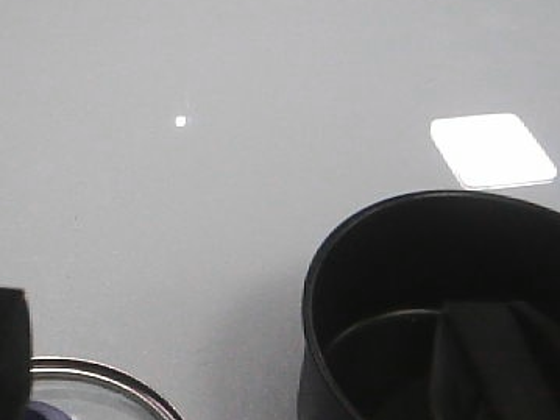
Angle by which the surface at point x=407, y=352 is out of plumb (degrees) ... 89
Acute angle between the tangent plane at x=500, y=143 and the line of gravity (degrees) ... 89
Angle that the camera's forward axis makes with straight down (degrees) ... 47
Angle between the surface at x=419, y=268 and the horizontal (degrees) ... 86
